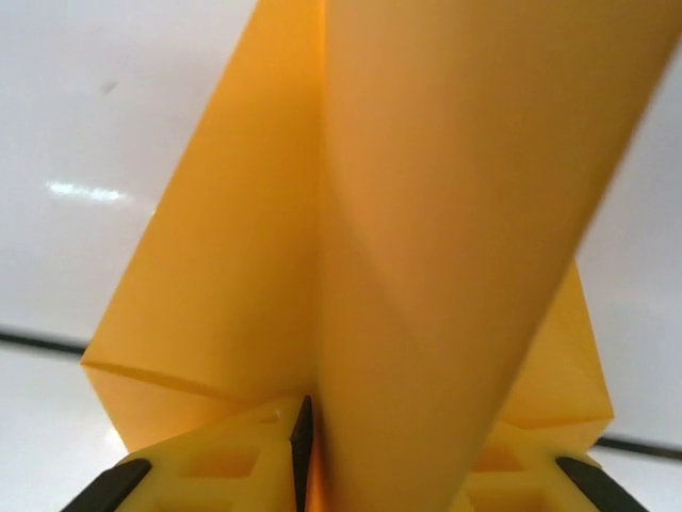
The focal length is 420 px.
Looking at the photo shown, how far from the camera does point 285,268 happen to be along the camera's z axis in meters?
0.090

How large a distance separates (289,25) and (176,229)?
48 millimetres

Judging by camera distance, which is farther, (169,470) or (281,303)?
(281,303)

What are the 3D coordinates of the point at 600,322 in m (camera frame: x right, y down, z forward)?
(0.060, 0.014, 0.096)

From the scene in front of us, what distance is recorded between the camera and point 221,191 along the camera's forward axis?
88 millimetres

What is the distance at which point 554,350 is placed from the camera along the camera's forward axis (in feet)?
0.303

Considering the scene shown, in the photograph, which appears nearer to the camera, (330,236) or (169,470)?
(169,470)

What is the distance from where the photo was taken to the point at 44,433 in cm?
9.5

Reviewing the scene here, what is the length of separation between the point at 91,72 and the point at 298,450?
0.086 meters

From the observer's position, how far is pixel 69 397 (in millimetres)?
94

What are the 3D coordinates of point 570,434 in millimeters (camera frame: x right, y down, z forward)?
(52, 40, 95)

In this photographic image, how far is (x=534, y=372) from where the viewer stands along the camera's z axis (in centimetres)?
9.2

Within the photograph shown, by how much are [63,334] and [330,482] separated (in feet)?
0.218

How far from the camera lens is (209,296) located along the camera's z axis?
90 millimetres

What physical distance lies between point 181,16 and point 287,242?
0.051 meters

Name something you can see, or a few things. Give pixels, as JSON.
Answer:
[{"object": "paper plane", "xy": [426, 214]}]

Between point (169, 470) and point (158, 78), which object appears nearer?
point (169, 470)

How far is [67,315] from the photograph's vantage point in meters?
0.092
